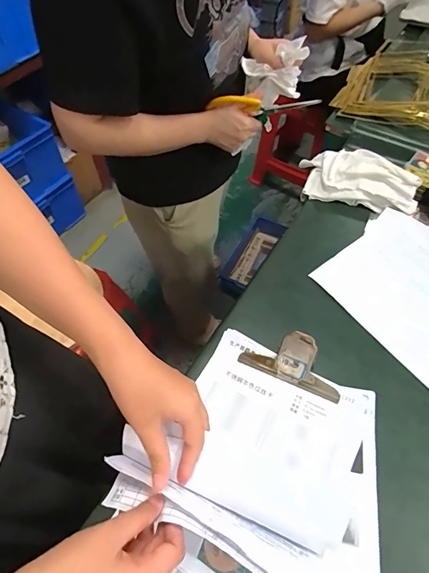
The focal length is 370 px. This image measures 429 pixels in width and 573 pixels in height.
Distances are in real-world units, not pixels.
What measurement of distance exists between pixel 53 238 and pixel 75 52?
1.129 ft

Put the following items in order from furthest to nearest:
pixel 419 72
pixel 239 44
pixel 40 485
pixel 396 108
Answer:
pixel 419 72, pixel 396 108, pixel 239 44, pixel 40 485

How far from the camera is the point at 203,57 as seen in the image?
21.49 inches

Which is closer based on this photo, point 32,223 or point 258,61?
point 32,223

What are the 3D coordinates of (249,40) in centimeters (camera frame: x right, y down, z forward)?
(6.3, -44.0, 65.5)

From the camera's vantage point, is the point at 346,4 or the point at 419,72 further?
the point at 346,4

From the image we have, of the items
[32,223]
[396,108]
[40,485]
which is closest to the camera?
[32,223]

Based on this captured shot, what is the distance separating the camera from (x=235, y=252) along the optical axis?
153.7 cm

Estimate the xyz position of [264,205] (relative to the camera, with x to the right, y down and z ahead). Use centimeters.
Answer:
(22.5, -36.2, 166.1)

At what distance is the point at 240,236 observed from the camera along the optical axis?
1585 mm

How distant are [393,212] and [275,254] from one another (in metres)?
0.237

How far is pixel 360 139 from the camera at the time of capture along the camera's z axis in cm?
77.3

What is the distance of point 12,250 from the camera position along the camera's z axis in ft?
0.975

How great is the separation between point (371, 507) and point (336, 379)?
0.147 meters

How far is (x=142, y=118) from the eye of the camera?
1.862ft

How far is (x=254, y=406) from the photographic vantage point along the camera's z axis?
0.494 meters

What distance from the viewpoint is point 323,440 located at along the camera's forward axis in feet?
1.527

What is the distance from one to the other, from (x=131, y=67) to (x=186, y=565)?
61.0 centimetres

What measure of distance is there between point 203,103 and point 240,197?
113.5 centimetres

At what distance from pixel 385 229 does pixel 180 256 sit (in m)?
0.422

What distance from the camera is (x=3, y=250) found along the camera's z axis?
0.969ft

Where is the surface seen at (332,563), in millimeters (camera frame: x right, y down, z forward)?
(126, 294, 402)

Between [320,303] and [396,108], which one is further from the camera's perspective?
[396,108]
